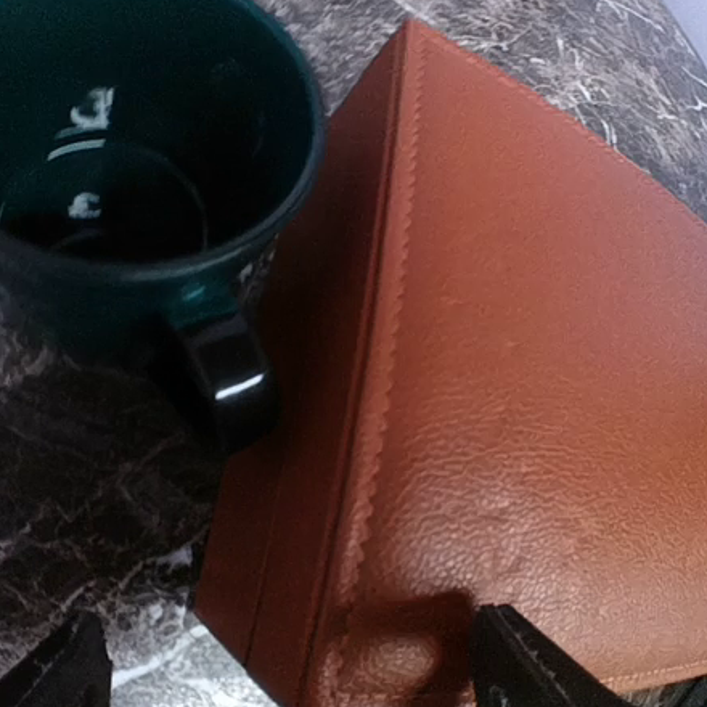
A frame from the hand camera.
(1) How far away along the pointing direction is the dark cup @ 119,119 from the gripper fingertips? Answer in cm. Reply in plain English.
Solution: Measured along the approach axis, the fingertips are short of the dark cup @ 119,119 by 11.6 cm.
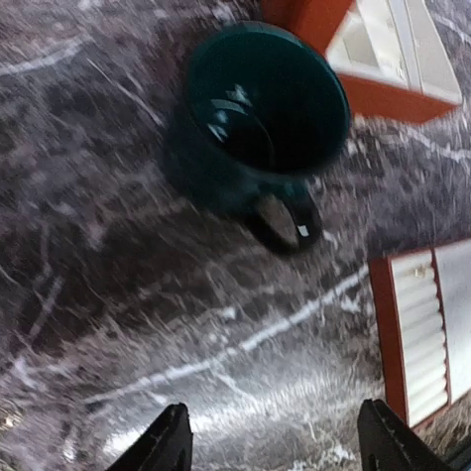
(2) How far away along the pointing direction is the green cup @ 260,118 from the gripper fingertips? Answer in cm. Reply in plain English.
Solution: Measured along the approach axis, the fingertips are short of the green cup @ 260,118 by 17.4 cm.
